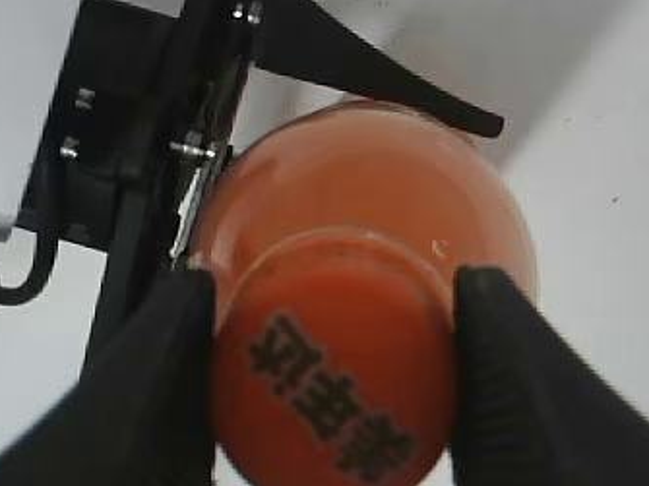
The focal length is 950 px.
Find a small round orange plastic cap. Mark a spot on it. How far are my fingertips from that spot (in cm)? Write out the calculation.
Where the fingertips would meet: pixel (338, 341), depth ≈ 12.1 cm
Small round orange plastic cap: pixel (336, 341), depth ≈ 10.4 cm
Forward = object depth - fingertip depth = 10.4 - 12.1 = -1.7 cm
Right of the fingertips ≈ 0.0 cm
Down from the fingertips ≈ -0.3 cm
Total distance = √(forward² + right² + down²) = √((-1.7)² + 0.0² + (-0.3)²) = 1.7 cm
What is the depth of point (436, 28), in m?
0.331
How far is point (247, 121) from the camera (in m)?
0.340
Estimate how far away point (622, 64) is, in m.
0.324
